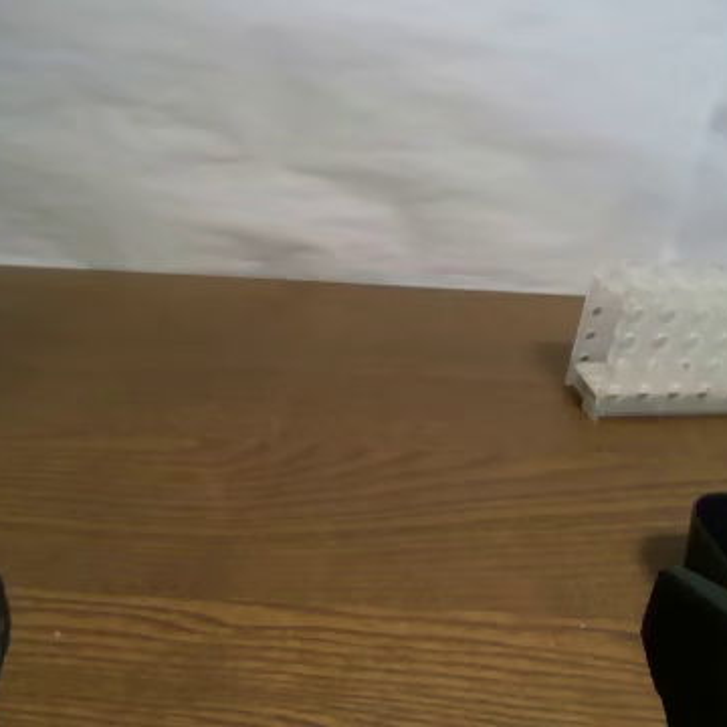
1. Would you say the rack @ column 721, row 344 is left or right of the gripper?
right
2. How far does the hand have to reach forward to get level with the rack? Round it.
0.34m
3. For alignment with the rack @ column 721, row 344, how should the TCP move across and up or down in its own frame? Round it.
right 0.25m, then down 0.11m
